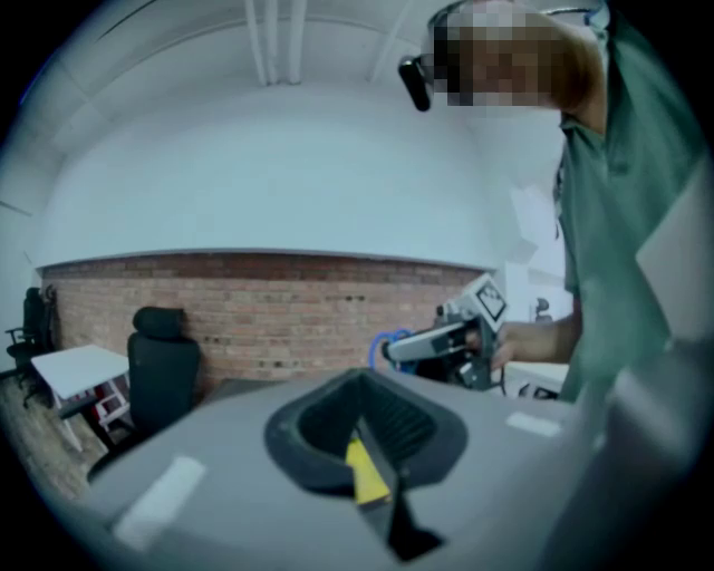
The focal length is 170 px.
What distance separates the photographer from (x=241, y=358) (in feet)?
2.37

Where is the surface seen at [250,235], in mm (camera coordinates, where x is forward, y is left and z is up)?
(659, 477, 212)

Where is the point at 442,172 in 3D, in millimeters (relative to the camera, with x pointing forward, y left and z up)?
(963, -582, 768)

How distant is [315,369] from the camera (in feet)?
2.67

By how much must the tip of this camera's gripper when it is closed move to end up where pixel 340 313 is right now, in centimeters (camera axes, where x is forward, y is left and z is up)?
(76.3, 9.8, -10.8)

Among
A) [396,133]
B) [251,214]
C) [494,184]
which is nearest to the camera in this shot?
[251,214]

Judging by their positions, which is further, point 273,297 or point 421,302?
point 421,302

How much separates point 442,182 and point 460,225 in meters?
0.32

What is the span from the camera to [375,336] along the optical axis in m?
0.91

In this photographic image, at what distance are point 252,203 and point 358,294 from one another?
702 millimetres

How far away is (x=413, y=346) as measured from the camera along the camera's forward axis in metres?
0.18

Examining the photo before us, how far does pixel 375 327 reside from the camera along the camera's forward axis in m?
0.92

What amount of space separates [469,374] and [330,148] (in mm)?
1088

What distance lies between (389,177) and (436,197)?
0.33 metres

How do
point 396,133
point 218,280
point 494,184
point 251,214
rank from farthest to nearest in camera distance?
1. point 494,184
2. point 396,133
3. point 218,280
4. point 251,214

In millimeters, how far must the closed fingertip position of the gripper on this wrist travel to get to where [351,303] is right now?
786

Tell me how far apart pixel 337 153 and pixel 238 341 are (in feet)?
3.71

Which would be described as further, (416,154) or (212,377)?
(416,154)

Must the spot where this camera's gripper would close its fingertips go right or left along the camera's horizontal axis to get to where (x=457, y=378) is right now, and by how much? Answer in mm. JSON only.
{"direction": "right", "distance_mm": 126}

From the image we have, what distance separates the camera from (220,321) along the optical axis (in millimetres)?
713

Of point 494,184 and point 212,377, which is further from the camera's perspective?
point 494,184

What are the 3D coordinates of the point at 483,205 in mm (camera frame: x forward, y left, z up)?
(1055, -974, 603)

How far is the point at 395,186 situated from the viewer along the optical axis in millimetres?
852

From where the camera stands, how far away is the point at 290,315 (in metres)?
0.81

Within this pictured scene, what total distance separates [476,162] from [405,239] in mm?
1191

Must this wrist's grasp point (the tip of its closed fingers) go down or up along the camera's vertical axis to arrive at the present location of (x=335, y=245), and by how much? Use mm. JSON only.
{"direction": "up", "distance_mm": 224}

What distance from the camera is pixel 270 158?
27.36 inches
